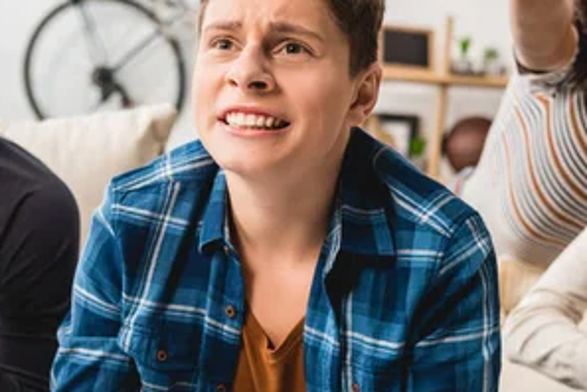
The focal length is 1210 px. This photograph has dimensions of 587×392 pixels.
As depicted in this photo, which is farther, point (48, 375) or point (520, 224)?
point (520, 224)

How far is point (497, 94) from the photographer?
16.8 ft

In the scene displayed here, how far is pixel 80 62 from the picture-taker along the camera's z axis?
16.1 ft

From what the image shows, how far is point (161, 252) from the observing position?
4.12 ft

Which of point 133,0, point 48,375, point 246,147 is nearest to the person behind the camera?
point 246,147

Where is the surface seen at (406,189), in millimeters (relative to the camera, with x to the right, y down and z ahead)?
(116, -7, 1259)

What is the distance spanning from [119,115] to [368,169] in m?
0.91

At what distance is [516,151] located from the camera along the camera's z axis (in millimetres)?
1915

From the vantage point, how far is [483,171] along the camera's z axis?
2.08m

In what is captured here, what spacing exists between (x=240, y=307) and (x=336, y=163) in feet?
0.60

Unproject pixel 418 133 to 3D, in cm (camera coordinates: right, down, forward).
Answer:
(52, -26, 509)

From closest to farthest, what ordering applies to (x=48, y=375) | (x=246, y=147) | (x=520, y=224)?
(x=246, y=147) → (x=48, y=375) → (x=520, y=224)

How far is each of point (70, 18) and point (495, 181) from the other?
10.5 ft

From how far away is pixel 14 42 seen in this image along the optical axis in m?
4.80

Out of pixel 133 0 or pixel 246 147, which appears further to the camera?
pixel 133 0

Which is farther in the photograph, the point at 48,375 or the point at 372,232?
the point at 48,375

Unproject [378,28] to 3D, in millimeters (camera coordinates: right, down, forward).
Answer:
(89, -174, 1280)

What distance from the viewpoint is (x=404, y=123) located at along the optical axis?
16.6 feet

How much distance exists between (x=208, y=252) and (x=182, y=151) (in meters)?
0.14

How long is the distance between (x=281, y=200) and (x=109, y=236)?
0.19m

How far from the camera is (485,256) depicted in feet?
3.98

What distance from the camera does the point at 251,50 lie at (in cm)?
118

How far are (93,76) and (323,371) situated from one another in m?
3.84
